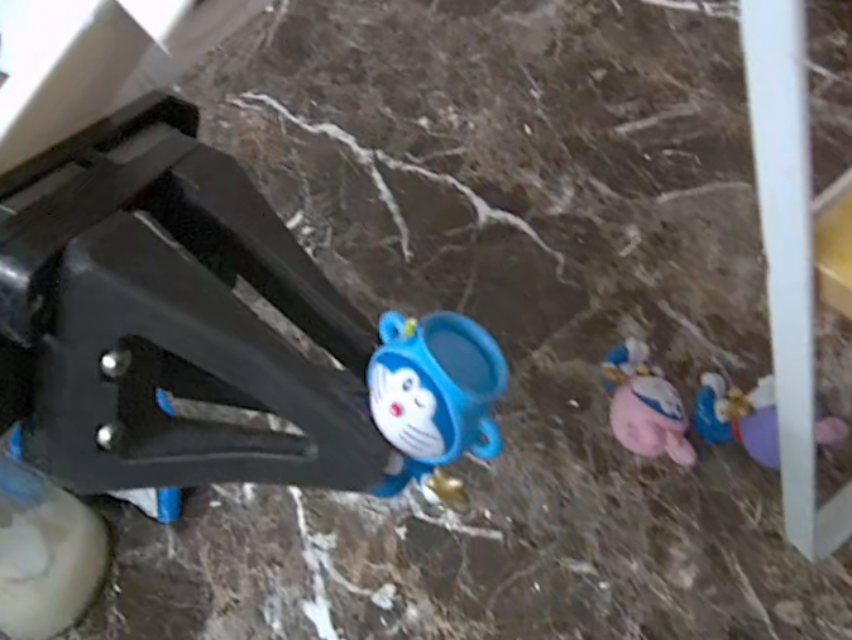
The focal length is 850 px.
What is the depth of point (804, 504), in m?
0.260
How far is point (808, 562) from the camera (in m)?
0.295
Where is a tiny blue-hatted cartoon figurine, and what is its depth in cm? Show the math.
Pixel: (436, 376)
Edges: (370, 400), (490, 411)
Apparent span = √((490 − 370)² + (411 − 400)²) = 121 px
Real span ≈ 2.7 cm
Distance from the camera = focal length × real span ÷ apparent span = 850 × 2.7 ÷ 121 = 19.0 cm
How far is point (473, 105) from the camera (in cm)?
50.2
